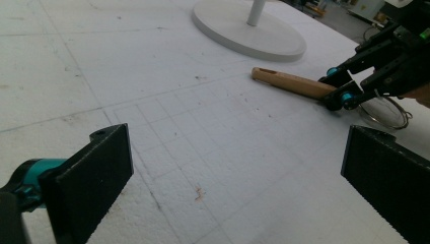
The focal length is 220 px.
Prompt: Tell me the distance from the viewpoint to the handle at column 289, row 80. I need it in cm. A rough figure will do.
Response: ~27 centimeters

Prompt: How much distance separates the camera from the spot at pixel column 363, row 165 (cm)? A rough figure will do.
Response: ~9 centimeters

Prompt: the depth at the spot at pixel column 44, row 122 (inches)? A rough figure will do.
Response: ~6 inches

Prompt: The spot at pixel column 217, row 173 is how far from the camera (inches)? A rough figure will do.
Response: ~6 inches

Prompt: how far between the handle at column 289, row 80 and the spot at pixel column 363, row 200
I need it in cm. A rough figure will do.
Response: ~15 centimeters

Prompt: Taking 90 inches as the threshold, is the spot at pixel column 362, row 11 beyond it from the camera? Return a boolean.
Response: true

